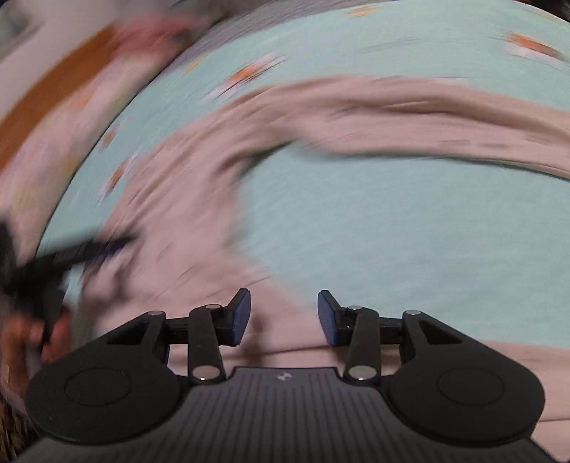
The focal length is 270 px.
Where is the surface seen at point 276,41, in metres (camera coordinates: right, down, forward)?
(-0.027, -0.468, 0.524)

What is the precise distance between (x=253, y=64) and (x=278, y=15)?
52.8 centimetres

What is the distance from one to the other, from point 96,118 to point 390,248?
0.989 meters

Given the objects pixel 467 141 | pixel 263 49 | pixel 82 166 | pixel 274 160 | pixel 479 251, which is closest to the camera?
pixel 479 251

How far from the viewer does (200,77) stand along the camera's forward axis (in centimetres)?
58.4

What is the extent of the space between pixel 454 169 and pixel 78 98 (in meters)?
1.143

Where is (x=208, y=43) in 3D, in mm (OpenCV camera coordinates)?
(-347, -832, 904)

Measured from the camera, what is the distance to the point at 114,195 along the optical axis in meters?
0.407

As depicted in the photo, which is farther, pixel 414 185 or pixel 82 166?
pixel 82 166

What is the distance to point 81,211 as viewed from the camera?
1.524 feet

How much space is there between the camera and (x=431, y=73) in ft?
0.831

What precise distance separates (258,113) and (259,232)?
0.183 metres

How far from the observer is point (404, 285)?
0.500ft

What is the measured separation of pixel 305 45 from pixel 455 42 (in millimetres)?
294

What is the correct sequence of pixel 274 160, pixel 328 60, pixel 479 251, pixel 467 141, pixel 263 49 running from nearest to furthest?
pixel 479 251, pixel 467 141, pixel 274 160, pixel 328 60, pixel 263 49

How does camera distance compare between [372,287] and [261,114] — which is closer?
[372,287]

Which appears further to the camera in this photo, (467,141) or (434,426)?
(467,141)

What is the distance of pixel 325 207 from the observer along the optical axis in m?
0.207

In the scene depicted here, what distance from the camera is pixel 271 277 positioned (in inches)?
7.56

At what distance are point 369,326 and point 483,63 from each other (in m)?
0.386

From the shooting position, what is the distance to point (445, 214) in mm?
165

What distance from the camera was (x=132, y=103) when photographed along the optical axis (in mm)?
841

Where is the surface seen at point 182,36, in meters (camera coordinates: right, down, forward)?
(-0.563, -1.061, 1.051)
